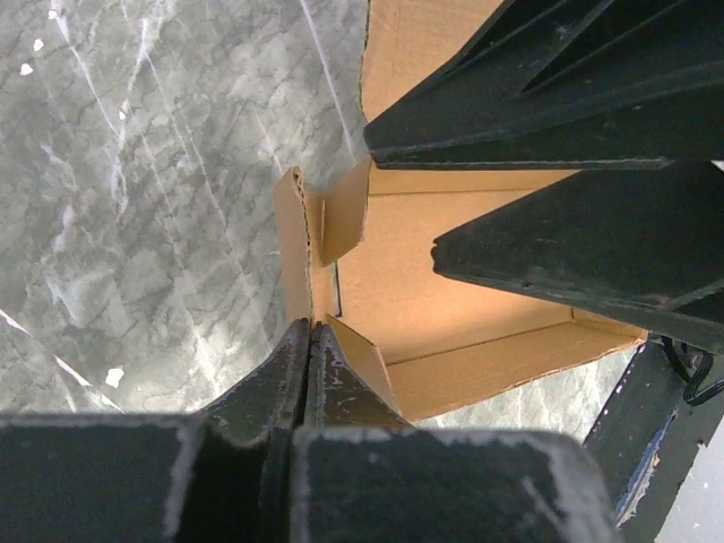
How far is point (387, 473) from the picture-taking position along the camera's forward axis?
32mm

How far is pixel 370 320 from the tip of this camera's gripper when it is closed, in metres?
0.100

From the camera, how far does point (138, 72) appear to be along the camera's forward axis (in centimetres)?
19.5

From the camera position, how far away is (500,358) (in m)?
0.268

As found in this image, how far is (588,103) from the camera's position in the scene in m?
0.085

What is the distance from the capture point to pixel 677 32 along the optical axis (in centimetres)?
8.6

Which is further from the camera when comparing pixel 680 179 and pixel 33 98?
pixel 33 98

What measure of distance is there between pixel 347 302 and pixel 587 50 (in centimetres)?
16.5

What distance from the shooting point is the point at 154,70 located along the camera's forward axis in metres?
0.198

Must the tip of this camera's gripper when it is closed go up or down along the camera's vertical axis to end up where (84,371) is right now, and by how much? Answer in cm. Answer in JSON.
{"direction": "down", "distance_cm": 2.1}

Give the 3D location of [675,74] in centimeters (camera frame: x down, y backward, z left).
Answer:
(-3.0, -7.6, -4.8)

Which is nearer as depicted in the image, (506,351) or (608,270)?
(608,270)

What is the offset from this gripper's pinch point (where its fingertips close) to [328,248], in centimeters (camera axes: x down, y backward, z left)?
(-2.8, -6.5, 0.0)

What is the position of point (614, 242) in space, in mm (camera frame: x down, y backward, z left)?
(-7, -128, -64)

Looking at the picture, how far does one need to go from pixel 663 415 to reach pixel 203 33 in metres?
0.406

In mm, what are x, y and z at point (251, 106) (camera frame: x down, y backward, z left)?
(-75, -219, 50)

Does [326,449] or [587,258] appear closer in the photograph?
[326,449]

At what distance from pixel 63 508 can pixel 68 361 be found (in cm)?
18.1

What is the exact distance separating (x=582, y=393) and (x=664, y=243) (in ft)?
0.802

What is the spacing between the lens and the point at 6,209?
17.2 centimetres

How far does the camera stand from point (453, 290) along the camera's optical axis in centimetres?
27.2

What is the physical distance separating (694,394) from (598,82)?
397 mm

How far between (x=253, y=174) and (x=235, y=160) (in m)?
0.010

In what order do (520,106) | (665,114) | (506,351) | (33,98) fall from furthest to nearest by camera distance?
(506,351) > (33,98) > (520,106) > (665,114)

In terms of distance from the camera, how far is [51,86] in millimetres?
179

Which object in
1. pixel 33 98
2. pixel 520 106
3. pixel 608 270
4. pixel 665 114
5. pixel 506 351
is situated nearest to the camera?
pixel 665 114

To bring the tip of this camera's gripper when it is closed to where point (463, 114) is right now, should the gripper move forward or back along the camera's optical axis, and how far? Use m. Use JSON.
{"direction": "back", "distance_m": 0.044}
